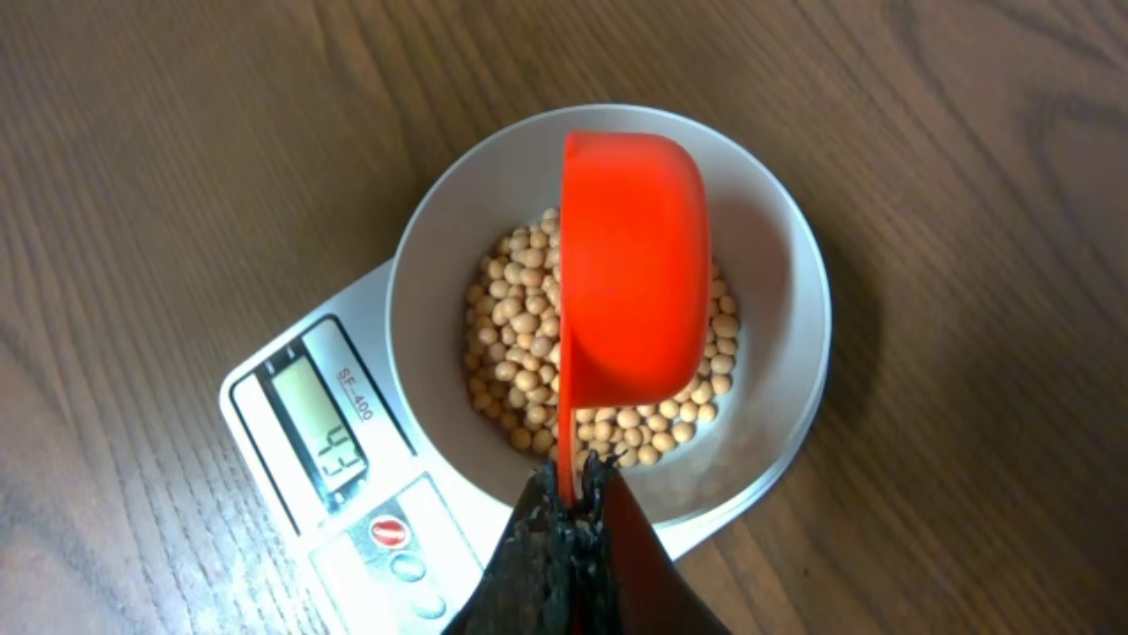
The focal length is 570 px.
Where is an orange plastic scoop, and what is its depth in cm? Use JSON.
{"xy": [637, 258], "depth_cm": 10.0}
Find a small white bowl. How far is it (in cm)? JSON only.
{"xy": [490, 194], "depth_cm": 18.2}
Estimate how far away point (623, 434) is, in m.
0.184
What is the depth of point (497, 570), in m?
0.069
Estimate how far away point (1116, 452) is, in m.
0.214
